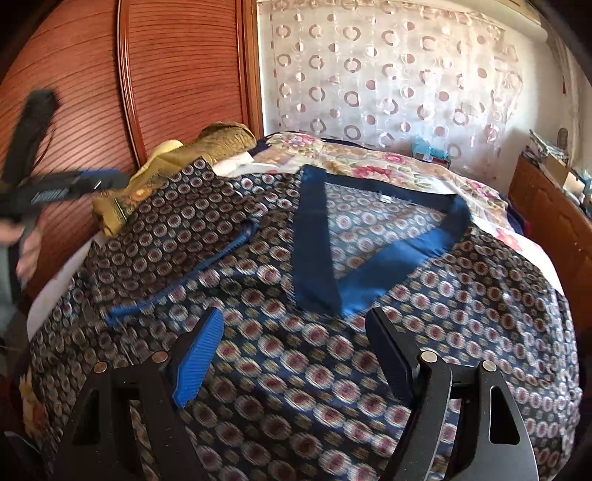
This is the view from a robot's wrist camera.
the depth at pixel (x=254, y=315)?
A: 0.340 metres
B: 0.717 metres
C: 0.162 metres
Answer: C
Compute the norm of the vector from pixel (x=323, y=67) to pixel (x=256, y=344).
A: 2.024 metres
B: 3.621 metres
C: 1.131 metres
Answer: A
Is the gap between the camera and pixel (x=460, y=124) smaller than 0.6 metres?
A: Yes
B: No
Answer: B
